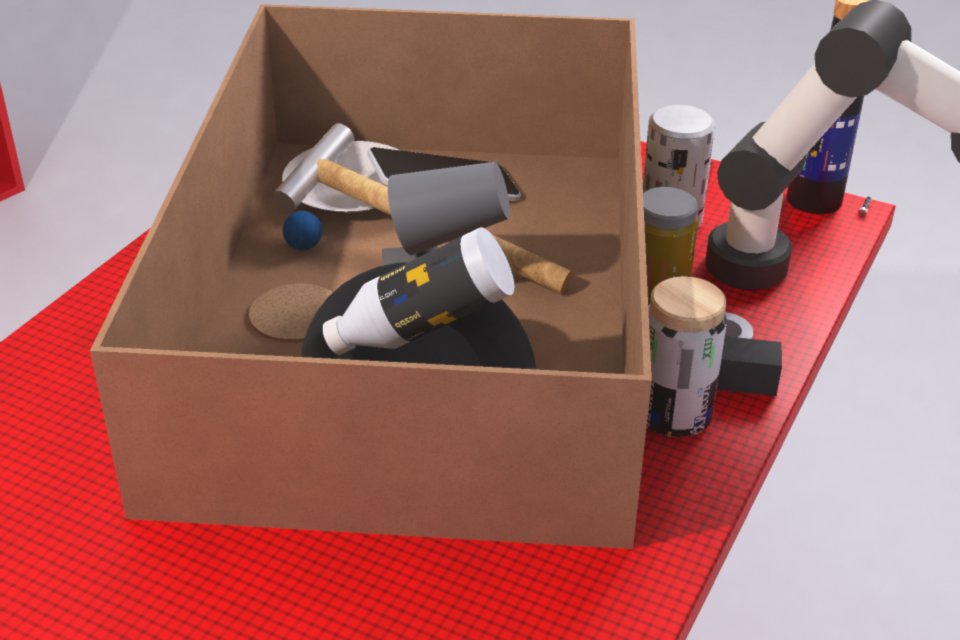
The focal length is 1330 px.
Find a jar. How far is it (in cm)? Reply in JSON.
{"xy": [684, 354], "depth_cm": 107.7}
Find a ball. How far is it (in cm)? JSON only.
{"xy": [302, 230], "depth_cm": 132.8}
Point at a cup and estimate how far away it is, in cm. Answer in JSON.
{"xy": [446, 204], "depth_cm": 120.2}
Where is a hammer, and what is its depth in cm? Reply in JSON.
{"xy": [377, 197], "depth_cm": 133.5}
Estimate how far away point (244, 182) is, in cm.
137.7
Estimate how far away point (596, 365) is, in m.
1.211
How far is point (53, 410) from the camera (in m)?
1.160
